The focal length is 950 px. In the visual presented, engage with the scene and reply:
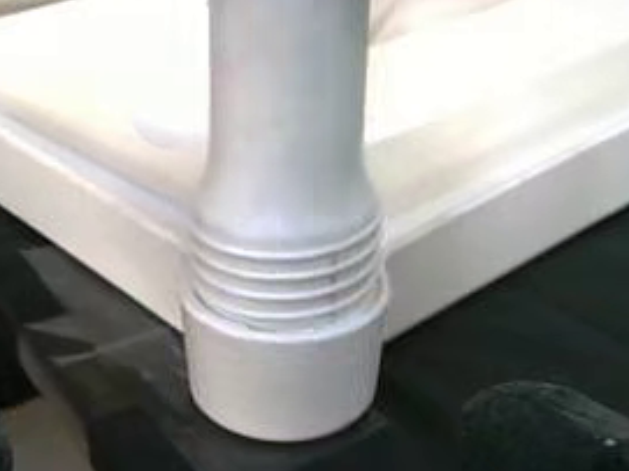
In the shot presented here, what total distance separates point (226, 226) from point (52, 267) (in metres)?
0.132

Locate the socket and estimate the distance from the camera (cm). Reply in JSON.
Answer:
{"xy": [286, 307], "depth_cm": 22.5}

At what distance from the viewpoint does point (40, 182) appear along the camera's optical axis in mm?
321

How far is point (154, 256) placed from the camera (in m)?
0.273

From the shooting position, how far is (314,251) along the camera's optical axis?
0.734 ft

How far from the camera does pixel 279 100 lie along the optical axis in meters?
0.205

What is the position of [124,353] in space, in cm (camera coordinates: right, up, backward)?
(-5.9, -3.6, -28.3)

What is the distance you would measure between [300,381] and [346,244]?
3.6 cm

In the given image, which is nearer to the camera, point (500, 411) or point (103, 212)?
point (500, 411)

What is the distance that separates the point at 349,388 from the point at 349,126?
0.225 ft

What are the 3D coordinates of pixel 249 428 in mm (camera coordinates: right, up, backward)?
(-17, -50, -241)

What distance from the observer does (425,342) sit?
29.2 centimetres

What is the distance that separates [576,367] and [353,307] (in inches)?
3.35

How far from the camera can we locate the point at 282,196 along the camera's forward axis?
217 mm

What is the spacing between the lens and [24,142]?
1.078 feet

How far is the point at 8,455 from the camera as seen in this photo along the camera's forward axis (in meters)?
0.097
